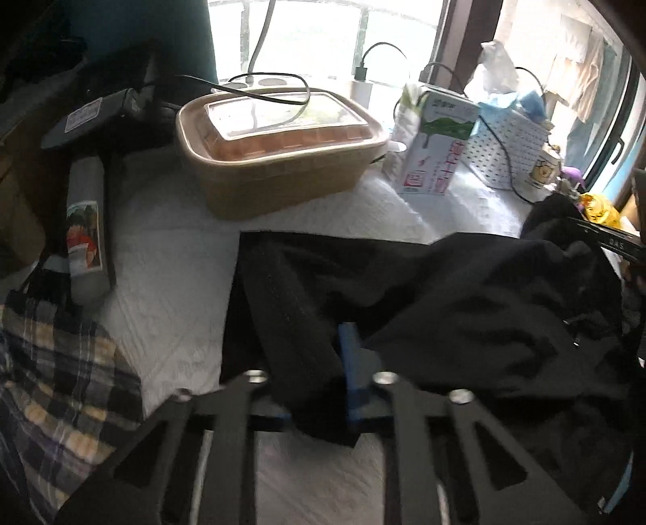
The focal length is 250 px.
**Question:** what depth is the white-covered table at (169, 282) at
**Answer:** 13.8 cm

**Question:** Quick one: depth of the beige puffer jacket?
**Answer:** I can't find the beige puffer jacket in this picture.

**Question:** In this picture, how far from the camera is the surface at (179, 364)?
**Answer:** 11.2 cm

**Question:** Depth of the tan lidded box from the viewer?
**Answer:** 14.3 cm

